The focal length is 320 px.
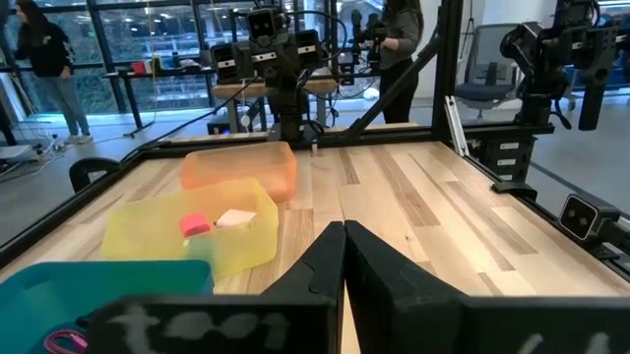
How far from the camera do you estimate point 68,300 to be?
311 millimetres

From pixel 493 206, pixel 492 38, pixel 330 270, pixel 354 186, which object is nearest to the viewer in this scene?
pixel 330 270

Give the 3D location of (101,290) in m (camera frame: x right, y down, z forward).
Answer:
(-0.208, 0.107, 0.305)

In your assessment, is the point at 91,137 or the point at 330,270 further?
the point at 91,137

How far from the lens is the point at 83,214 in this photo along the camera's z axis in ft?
1.746

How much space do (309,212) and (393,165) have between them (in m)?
0.251

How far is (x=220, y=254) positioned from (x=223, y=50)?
0.367 meters

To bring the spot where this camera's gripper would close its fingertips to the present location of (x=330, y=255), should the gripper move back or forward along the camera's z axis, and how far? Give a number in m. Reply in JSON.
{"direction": "back", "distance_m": 0.032}

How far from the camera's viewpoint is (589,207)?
37.7 cm

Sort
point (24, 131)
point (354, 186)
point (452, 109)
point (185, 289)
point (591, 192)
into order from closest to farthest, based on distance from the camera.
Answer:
point (185, 289), point (354, 186), point (452, 109), point (591, 192), point (24, 131)

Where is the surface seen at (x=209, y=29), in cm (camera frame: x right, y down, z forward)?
(-138.8, -193.1, 407.1)

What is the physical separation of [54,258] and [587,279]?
64.3 cm

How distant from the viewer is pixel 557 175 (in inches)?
109.16

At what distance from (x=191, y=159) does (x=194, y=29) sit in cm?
419.6

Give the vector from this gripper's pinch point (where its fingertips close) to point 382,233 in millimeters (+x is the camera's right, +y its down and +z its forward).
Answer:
(80, 55, 329)

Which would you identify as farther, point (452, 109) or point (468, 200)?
point (452, 109)

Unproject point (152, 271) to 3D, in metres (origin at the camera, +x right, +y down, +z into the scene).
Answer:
(-0.155, 0.086, 0.298)

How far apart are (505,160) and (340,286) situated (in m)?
0.931

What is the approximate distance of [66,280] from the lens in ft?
1.002

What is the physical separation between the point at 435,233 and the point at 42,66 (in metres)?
4.473

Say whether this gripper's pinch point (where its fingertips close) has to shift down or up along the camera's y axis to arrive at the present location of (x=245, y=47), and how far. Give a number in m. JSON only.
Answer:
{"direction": "up", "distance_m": 0.240}

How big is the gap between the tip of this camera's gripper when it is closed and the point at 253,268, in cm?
30.1

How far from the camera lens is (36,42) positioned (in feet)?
10.792

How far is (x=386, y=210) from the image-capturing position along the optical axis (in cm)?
49.6

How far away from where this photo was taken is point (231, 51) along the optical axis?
1.781 feet

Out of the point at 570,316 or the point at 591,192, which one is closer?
the point at 570,316

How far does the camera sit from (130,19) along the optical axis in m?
3.969
